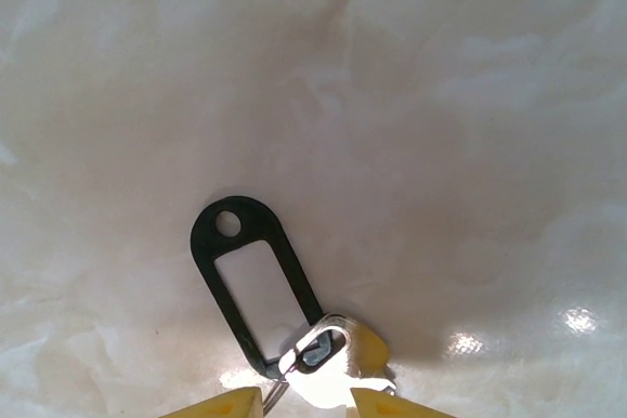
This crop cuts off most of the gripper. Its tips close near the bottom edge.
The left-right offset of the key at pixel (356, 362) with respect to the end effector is 13 millimeters to the right.
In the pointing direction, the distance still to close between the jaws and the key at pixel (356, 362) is 14 millimeters.
